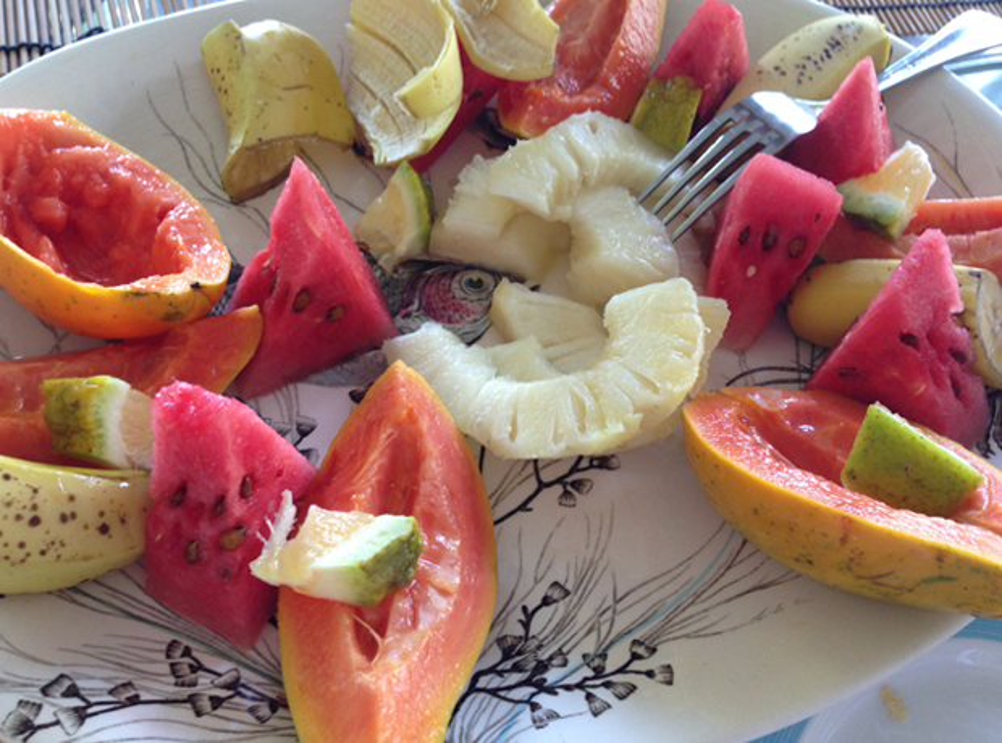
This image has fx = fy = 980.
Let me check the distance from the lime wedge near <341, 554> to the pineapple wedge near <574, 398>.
I'd say 84 mm.
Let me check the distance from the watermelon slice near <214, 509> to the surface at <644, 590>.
I'd say 116 mm.
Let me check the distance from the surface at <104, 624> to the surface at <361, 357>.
I'd say 106 mm.
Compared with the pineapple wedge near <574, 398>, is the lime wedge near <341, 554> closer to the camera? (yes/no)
Yes.
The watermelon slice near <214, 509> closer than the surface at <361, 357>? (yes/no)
Yes.
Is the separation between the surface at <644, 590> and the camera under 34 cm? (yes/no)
Yes.
